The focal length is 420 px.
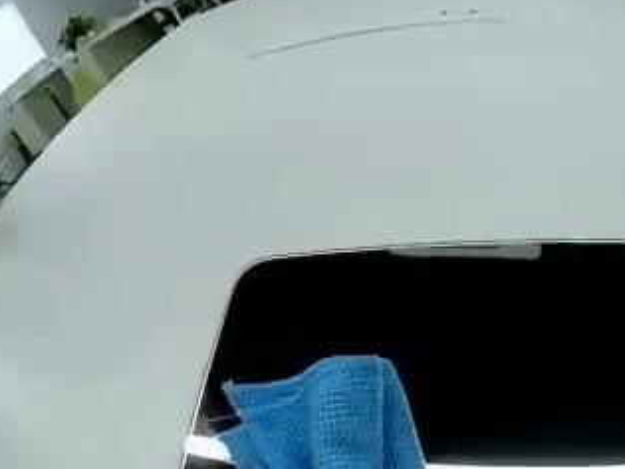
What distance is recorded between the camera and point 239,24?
2.328 ft

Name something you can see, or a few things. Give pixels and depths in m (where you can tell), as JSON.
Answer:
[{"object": "dark rectangular mirror", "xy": [542, 370]}, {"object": "white round table", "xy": [423, 128], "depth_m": 0.264}, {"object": "blue cleaning cloth", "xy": [320, 446], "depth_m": 0.098}]

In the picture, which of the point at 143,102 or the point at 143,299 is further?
the point at 143,102

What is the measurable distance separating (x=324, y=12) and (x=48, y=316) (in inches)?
21.48

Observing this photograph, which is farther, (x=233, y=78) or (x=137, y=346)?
(x=233, y=78)

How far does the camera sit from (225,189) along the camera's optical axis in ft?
0.938

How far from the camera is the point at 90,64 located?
3.307 meters

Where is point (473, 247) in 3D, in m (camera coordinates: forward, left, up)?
(0.180, -0.072, -0.004)

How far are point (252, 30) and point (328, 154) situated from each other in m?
0.470

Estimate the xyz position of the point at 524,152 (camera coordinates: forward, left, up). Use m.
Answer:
(0.220, -0.122, 0.054)

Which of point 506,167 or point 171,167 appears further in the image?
point 171,167

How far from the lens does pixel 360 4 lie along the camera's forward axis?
56.0 cm

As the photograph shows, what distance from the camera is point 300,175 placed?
267mm

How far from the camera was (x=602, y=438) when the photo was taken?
0.339 feet

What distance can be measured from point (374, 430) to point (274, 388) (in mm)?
37

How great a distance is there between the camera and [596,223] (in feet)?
0.557

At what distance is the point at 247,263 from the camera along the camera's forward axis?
0.737 ft

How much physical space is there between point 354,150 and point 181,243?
4.94 inches
